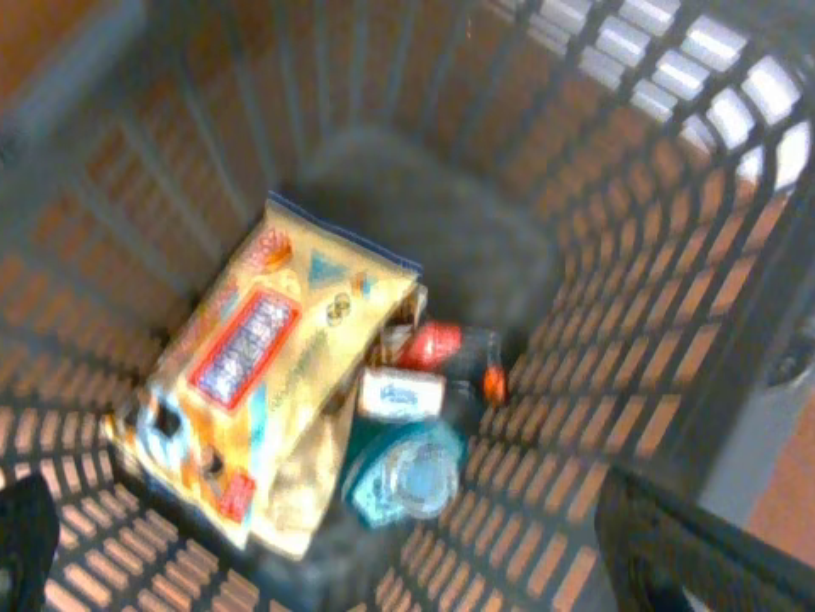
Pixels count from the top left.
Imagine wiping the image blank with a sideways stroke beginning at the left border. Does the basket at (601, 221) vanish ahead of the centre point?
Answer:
no
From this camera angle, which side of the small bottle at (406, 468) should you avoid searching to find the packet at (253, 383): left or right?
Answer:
right
